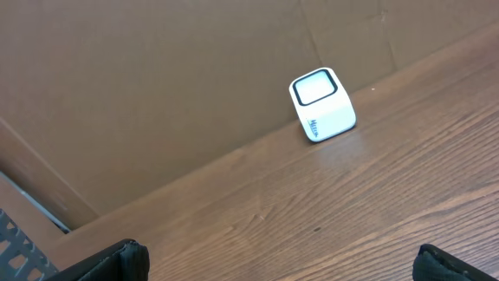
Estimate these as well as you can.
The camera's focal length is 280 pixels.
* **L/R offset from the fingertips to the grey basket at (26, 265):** 0.242 m to the left
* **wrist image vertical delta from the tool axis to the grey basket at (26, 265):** 0.138 m down
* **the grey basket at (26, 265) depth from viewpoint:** 0.267 m
